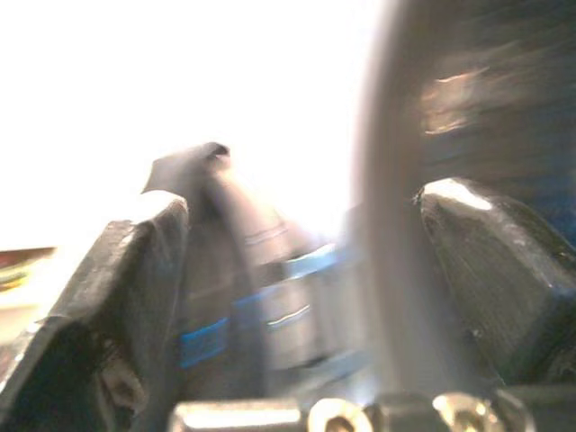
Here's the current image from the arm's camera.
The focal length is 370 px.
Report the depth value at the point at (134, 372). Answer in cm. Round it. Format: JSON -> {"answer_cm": 6}
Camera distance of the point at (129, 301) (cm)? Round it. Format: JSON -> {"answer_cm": 6}
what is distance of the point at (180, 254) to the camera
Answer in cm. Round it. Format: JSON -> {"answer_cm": 9}
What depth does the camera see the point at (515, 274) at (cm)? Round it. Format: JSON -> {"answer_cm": 6}
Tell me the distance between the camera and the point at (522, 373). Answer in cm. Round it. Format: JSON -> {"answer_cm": 6}
